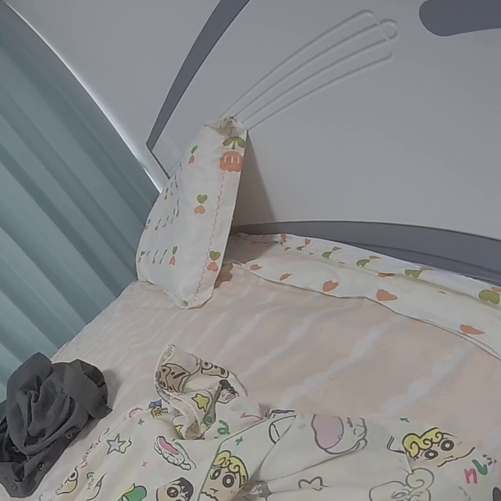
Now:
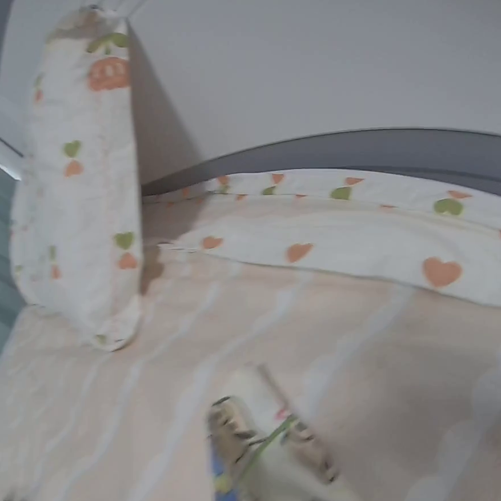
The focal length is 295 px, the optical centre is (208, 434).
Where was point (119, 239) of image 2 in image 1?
[211, 254]
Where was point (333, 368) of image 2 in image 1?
[269, 314]
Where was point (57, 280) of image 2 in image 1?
[171, 265]
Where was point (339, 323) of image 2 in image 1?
[283, 303]
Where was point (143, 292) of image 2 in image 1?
[216, 286]
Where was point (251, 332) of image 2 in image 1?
[251, 305]
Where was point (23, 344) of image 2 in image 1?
[129, 302]
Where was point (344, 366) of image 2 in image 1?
[273, 313]
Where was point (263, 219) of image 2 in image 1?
[283, 261]
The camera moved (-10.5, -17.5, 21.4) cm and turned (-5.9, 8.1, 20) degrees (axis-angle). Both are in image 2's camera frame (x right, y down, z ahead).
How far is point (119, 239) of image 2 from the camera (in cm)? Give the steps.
Same point in image 1: (211, 254)
Lens distortion: too large to triangulate
Depth ≈ 28.6 cm
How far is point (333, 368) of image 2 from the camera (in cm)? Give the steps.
Same point in image 1: (269, 314)
Lens distortion: too large to triangulate
Depth ≈ 15.2 cm
